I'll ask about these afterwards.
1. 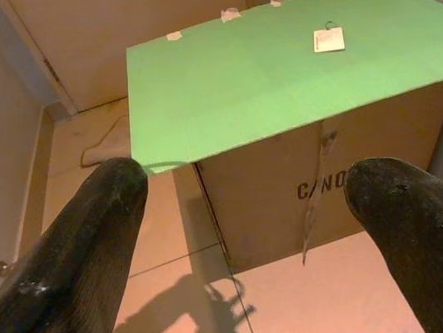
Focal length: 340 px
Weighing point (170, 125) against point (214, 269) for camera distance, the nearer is point (170, 125).
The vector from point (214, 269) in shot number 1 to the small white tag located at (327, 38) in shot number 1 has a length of 62.7 cm.
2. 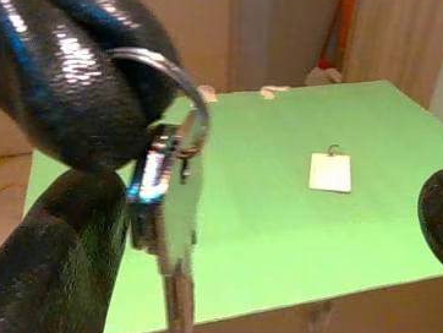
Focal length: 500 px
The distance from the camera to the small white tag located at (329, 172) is 63.8 cm.
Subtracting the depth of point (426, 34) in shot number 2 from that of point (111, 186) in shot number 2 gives -81.9 cm.
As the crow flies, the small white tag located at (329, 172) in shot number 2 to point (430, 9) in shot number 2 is 46.1 cm.
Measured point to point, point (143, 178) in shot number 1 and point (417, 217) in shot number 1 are 7.2 cm apart.
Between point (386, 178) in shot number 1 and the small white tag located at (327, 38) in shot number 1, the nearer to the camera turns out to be point (386, 178) in shot number 1.
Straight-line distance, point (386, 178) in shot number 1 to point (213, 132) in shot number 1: 41.8 cm.
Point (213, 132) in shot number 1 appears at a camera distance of 49.6 cm.
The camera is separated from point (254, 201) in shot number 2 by 59.4 cm.
